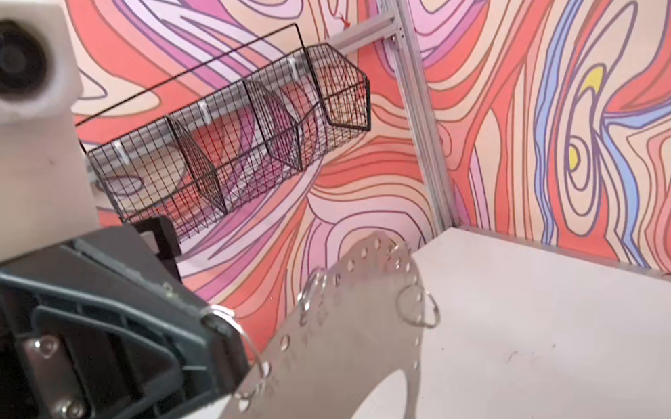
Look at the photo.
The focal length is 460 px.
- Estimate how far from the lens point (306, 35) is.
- 75.9 centimeters
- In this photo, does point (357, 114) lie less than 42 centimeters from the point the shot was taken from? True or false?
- false
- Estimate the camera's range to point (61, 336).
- 13.0 centimeters
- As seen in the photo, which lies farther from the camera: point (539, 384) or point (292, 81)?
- point (292, 81)
